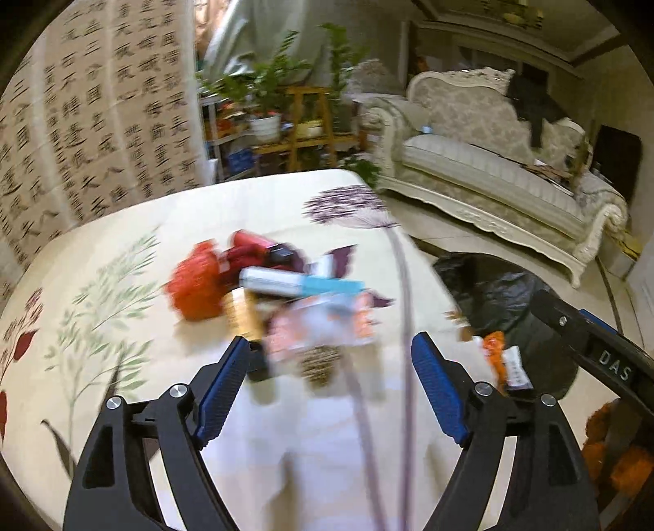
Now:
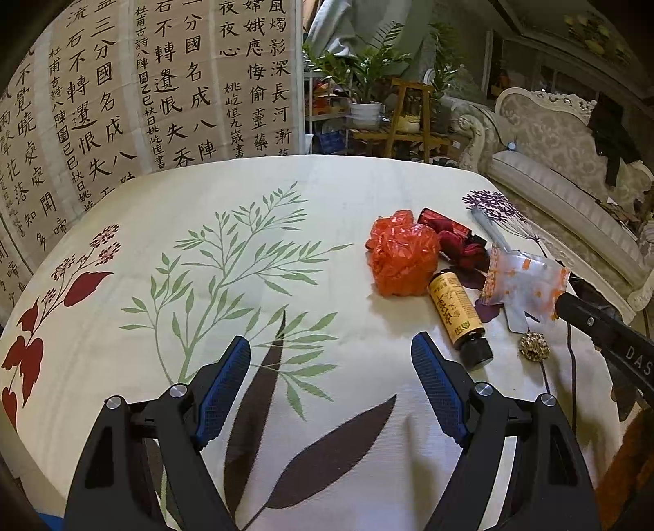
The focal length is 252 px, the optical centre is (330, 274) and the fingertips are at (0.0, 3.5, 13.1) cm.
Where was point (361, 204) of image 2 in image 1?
[198, 237]
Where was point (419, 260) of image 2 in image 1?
[193, 288]
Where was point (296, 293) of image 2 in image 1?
[133, 327]
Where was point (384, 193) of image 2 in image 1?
[225, 218]
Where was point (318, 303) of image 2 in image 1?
[143, 333]
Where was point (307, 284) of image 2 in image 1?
[140, 319]
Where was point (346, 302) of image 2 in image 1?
[160, 330]
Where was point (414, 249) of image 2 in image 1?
[188, 280]
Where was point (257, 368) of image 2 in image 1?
[105, 387]
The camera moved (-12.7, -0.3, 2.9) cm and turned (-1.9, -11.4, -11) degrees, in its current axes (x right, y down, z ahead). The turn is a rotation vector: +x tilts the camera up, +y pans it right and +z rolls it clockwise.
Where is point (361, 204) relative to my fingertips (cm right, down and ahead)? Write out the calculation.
Same point in image 1: (198, 237)
Lens distortion: too large to triangulate
Depth ≈ 27.4 cm
Right of the camera ≈ 3.6 cm
Down from the camera ≈ -7.9 cm
From the fingertips = (right, down, depth) - fingertips = (3.6, -7.9, 27.4) - (0.0, 3.5, 13.1) = (3.6, -11.4, 14.3) cm
Between the fingers? no
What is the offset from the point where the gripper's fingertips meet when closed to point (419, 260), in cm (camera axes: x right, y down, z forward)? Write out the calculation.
Same point in image 1: (193, 288)
Lens distortion: too large to triangulate
Depth ≈ 15.8 cm
Right of the camera ≈ 5.9 cm
Down from the camera ≈ -0.9 cm
From the fingertips = (right, down, depth) - fingertips = (5.9, -0.9, 15.8) - (0.0, 3.5, 13.1) = (5.9, -4.4, 2.7) cm
Between the fingers? no
